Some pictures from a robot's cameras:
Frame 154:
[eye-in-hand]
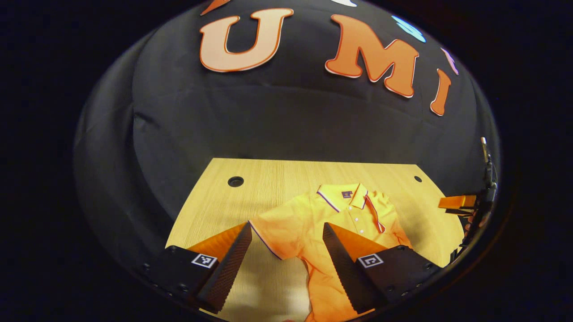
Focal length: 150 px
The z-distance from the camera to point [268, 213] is 35 centimetres.
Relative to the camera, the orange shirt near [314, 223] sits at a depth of 32 centimetres.
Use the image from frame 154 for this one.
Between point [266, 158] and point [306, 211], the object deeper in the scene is point [266, 158].
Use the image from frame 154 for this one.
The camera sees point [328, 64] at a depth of 31 centimetres.
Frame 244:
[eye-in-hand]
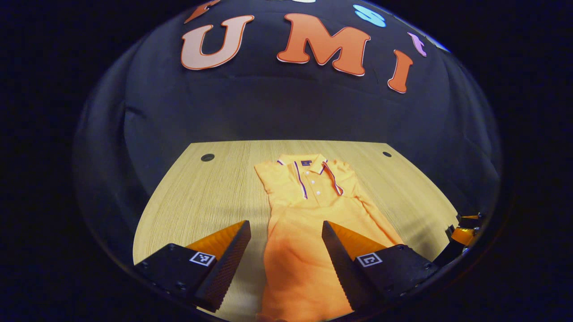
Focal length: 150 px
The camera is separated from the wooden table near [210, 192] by 34 centimetres.
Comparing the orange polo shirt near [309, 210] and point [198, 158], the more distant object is point [198, 158].
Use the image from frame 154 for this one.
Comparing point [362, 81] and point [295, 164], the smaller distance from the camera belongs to point [362, 81].
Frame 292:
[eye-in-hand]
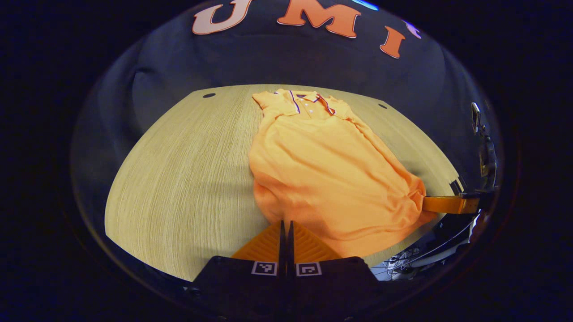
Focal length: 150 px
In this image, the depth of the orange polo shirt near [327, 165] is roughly 23 centimetres.
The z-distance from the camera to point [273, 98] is 40 centimetres.
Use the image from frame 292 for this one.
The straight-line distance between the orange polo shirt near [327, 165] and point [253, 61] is 60 centimetres.
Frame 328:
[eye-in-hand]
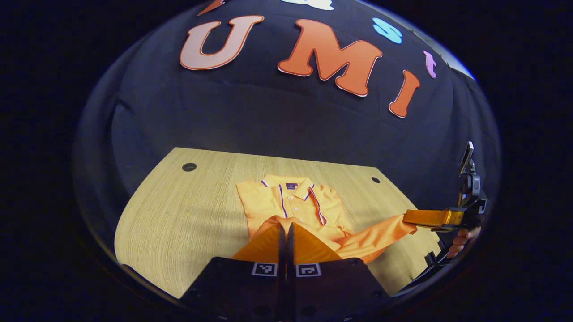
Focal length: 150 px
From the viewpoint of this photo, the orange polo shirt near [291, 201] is 39 centimetres away.
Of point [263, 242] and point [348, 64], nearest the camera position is point [263, 242].
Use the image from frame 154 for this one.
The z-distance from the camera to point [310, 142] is 50 centimetres.
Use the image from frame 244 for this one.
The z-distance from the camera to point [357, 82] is 47 centimetres.
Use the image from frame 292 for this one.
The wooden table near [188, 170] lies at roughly 20 centimetres from the camera.
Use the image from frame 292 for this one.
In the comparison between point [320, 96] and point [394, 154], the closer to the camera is point [394, 154].
